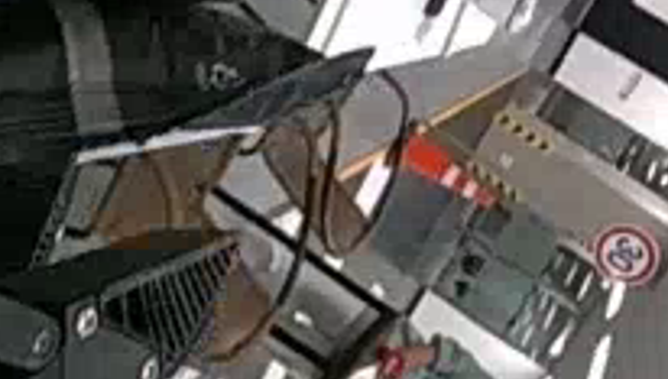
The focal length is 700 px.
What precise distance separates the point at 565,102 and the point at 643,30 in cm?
139.7

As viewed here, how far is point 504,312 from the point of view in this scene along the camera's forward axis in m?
10.32

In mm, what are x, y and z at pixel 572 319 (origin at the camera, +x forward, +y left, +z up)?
(9946, -3449, -1901)

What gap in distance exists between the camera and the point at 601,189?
772.7 centimetres

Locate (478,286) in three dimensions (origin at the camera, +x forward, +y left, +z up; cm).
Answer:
(1041.3, -215.7, -144.8)

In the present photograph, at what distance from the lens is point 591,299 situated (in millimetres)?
9811

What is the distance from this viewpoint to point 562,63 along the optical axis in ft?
29.31

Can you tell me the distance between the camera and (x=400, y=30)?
1.41 meters

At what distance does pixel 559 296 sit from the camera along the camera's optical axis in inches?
393.57

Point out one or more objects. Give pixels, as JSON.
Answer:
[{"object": "dark package", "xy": [134, 79]}]

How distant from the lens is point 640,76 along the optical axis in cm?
854.5

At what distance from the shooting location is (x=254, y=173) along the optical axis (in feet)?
11.72

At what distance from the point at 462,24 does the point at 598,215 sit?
6646 millimetres
